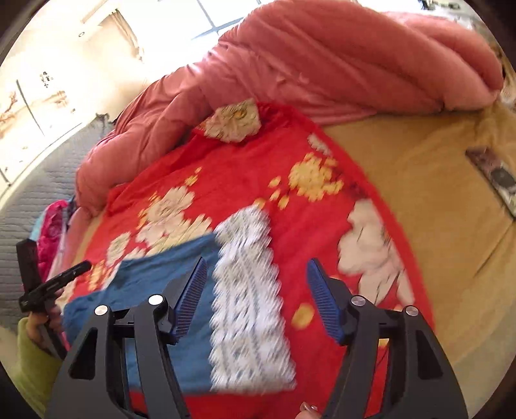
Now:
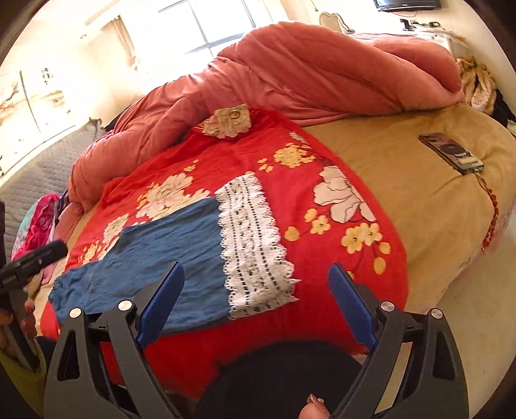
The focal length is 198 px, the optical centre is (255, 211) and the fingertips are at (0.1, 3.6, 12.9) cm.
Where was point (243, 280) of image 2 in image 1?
[227, 360]
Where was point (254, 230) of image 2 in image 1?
[251, 300]
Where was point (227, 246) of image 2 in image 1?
[218, 309]
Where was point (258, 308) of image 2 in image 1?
[245, 391]
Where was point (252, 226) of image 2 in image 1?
[249, 292]
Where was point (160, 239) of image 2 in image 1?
[156, 285]
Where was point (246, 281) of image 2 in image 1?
[230, 363]
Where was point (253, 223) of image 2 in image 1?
[250, 288]
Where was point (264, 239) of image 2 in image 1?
[261, 316]
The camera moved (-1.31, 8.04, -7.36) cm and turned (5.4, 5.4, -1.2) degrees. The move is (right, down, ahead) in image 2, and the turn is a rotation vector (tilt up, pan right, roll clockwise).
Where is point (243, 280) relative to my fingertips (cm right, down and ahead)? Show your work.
Same point in image 1: (227, 360)
Lens distortion: too large to triangulate
Estimated depth ≈ 17.5 cm
Right of the camera ≈ -1.1 cm
Down from the camera ≈ 6.4 cm
From the fingertips = (right, down, depth) - fingertips = (-1.1, 6.4, 17.5) - (0.1, 3.6, 12.9) = (-1.2, 2.8, 4.6) cm
Would the fingertips close on that exact spot? no
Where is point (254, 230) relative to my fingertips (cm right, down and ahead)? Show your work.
Same point in image 1: (251, 300)
Lens distortion: too large to triangulate
Estimated depth ≈ 21.3 cm
Right of the camera = (x - centre x) × depth / focal length = (254 - 255) × 21.3 / 198 = -0.1 cm
Down from the camera = (y - centre y) × depth / focal length = (230 - 211) × 21.3 / 198 = 2.0 cm
From the fingertips = (right, down, depth) - fingertips = (-0.1, 2.0, 21.3) - (0.1, 3.6, 12.9) = (-0.2, -1.6, 8.4) cm
Would the fingertips close on that exact spot? no
